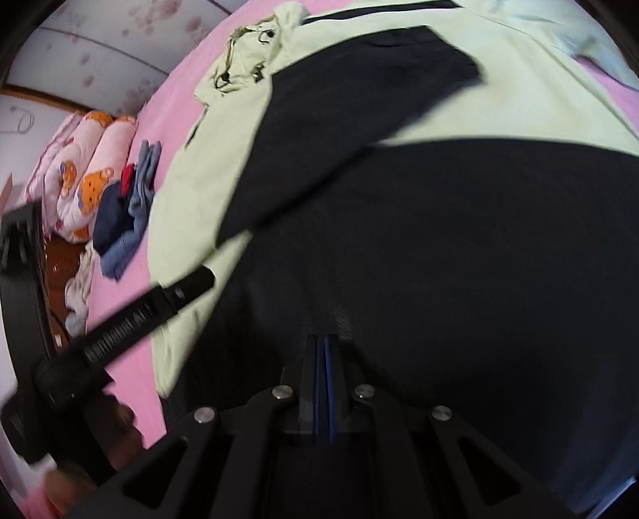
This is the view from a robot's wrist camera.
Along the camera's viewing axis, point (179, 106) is 53.4 cm out.
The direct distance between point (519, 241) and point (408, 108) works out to 11.1 cm.
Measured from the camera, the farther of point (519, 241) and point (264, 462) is point (519, 241).
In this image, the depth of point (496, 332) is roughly 9.6 cm.
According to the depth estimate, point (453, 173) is 12.2 cm from the camera.
